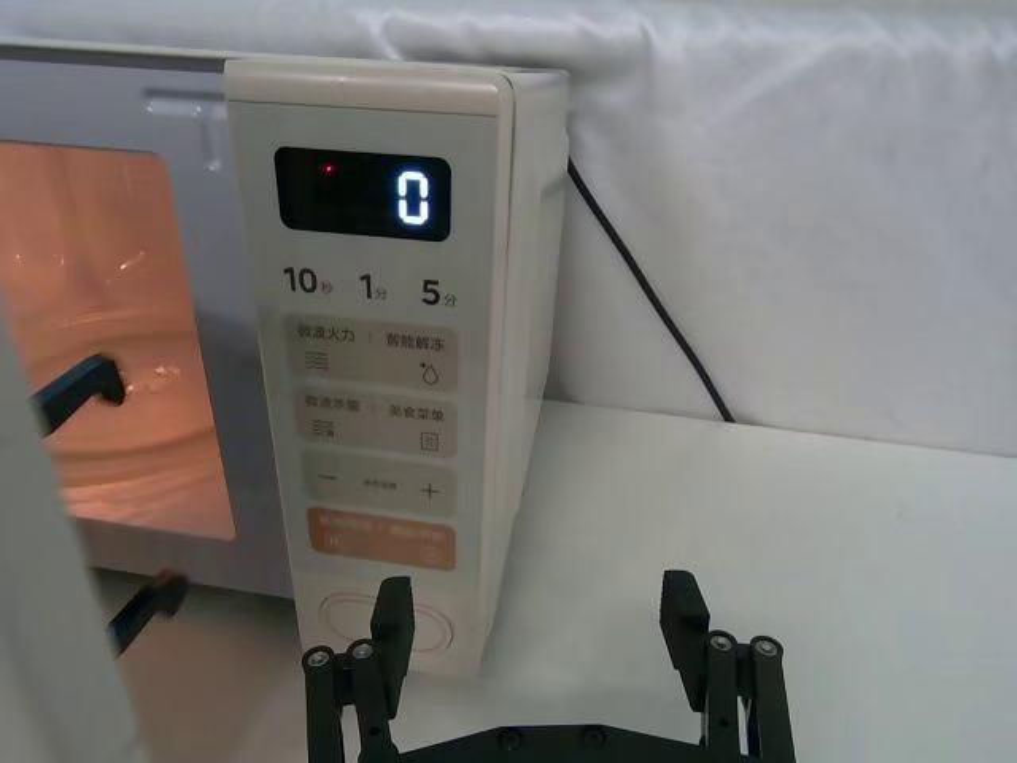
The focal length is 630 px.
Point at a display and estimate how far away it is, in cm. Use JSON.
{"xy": [334, 191], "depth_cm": 18.3}
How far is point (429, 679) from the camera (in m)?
0.29
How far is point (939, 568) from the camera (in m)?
0.38
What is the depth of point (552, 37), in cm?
40.2
